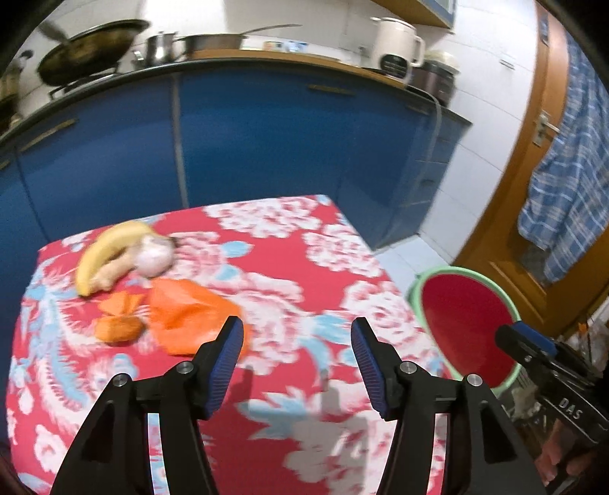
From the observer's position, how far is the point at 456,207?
1.058 meters

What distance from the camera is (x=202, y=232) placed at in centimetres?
31.4

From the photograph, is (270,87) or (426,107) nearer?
(270,87)

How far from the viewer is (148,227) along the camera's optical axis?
27.5 centimetres

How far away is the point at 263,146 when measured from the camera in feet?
1.628

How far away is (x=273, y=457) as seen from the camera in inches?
5.43

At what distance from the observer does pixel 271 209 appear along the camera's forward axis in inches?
14.73

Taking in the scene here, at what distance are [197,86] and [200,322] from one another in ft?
1.387

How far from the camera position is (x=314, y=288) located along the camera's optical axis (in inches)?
10.64

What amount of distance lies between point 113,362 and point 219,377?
7.33 inches

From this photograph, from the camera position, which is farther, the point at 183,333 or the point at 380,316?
the point at 380,316

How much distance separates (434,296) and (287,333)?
0.315m

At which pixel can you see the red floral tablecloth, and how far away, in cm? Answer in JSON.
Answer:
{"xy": [266, 266], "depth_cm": 28.5}

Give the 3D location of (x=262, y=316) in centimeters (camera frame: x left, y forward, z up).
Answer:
(3.8, 23.5, -5.7)

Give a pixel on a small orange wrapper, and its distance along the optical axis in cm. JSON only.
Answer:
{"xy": [117, 327], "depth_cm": 16.8}

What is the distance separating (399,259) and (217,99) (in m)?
1.100

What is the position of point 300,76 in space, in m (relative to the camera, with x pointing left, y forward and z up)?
(0.000, 0.406, 0.408)

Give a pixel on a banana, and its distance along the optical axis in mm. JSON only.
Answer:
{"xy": [106, 251], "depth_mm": 235}

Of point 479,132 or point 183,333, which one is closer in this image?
point 183,333

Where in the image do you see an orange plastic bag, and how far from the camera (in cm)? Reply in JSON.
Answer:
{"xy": [190, 316], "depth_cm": 19.2}

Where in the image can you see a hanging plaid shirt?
[567, 182]

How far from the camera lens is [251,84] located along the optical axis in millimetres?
376
